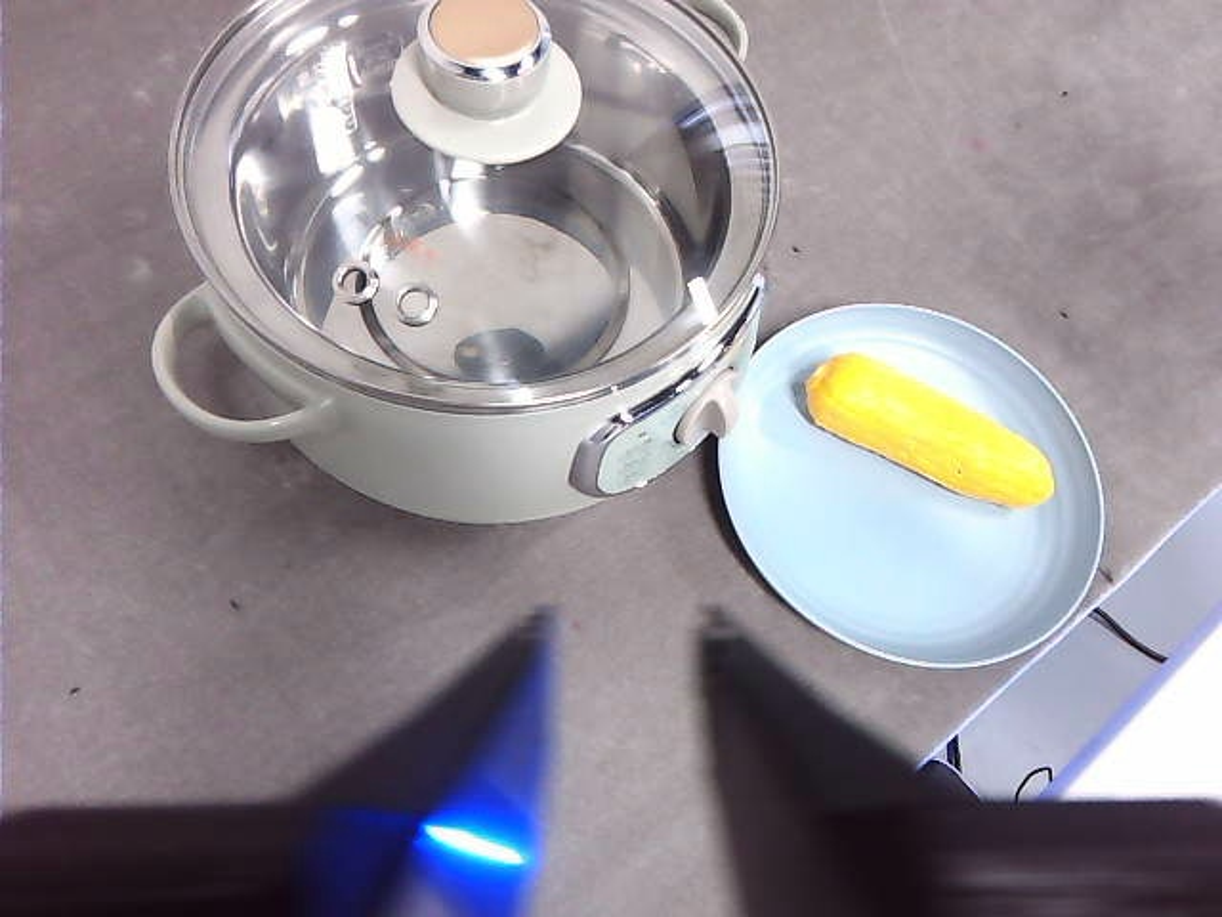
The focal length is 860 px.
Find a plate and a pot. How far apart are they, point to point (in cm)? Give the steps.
Plate: pixel (913, 572), depth ≈ 43.7 cm
Pot: pixel (478, 220), depth ≈ 44.5 cm
Difference in the image plane ≈ 28.4 cm
Depth difference = 44.5 - 43.7 = 0.8 cm
Distance = sqrt(difference in the image plane^2 + depth difference^2) = sqrt(28.4^2 + 0.8^2) = 28.4 cm
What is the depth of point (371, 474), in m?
0.371
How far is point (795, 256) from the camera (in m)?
0.514
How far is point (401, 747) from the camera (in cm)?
8.8
